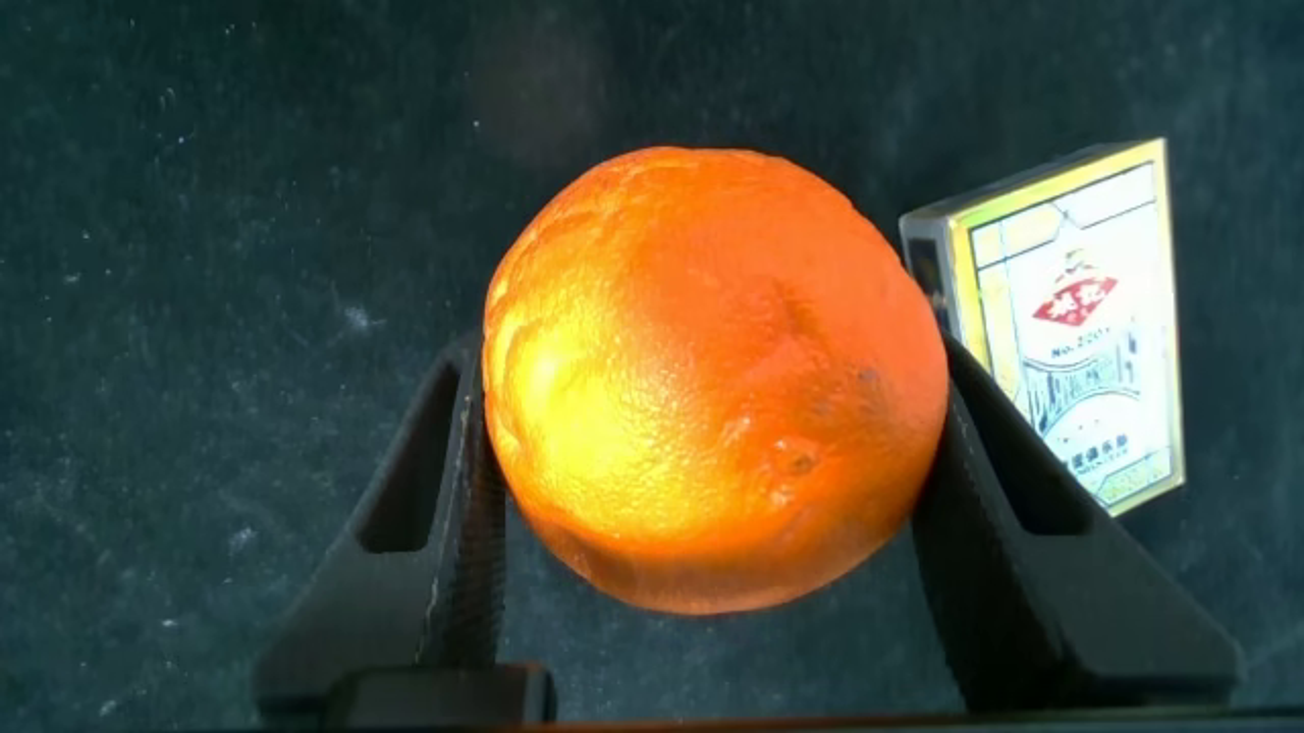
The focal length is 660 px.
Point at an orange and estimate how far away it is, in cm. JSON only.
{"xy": [718, 359], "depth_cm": 7.7}
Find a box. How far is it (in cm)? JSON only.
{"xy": [1040, 253], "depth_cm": 15.4}
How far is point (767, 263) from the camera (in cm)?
7.9
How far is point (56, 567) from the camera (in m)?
0.128
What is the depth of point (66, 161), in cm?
11.4
